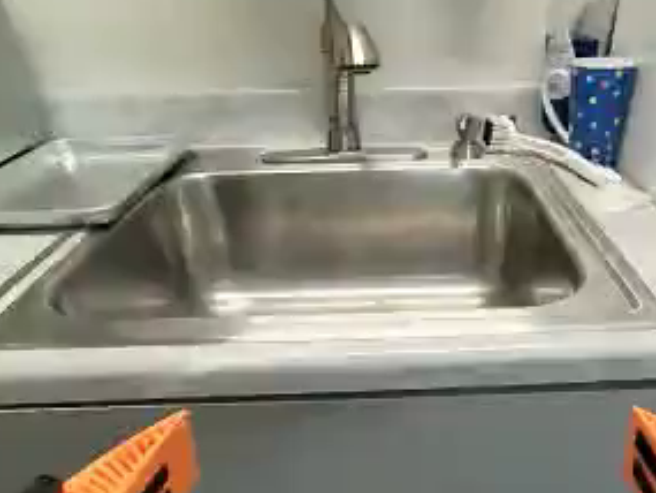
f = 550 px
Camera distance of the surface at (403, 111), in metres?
0.879 metres.
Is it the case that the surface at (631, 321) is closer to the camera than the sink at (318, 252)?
Yes.
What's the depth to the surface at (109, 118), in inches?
36.9 inches.
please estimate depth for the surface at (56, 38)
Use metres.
0.922 metres.
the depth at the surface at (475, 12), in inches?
32.9 inches.
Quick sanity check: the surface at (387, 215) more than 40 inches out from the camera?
No.
